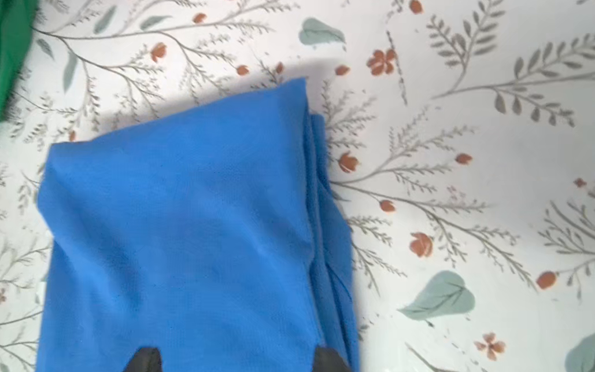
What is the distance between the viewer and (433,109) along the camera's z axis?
8.86 inches

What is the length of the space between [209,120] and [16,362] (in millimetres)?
237

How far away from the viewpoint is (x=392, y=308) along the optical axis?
0.215 metres

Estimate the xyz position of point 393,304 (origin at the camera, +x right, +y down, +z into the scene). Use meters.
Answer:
(0.047, 0.056, 0.215)

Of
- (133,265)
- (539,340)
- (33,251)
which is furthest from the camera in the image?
(33,251)

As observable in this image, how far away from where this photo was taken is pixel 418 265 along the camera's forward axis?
0.215 meters

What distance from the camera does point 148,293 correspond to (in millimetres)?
232

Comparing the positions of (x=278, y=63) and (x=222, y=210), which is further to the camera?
(x=278, y=63)

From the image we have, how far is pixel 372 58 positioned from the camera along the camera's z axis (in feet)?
0.784

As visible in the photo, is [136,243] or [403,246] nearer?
[403,246]

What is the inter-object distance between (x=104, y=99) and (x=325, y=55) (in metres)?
0.184

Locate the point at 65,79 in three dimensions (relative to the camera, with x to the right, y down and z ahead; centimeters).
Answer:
(-21.0, -9.0, 31.6)

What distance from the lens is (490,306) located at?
0.204 metres

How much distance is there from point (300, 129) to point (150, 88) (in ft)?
0.463

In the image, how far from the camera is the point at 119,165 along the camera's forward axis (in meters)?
0.235

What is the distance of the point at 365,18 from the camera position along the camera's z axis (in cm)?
24.4

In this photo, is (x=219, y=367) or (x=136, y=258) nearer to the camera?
(x=219, y=367)

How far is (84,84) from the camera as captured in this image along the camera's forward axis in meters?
0.307

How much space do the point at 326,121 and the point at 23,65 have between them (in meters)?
0.311

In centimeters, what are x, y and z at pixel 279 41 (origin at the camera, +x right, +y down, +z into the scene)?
(-1.3, -9.3, 25.9)

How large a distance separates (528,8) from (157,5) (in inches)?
10.03

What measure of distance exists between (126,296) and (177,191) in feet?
0.228

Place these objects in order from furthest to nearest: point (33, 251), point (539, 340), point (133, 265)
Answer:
point (33, 251)
point (133, 265)
point (539, 340)
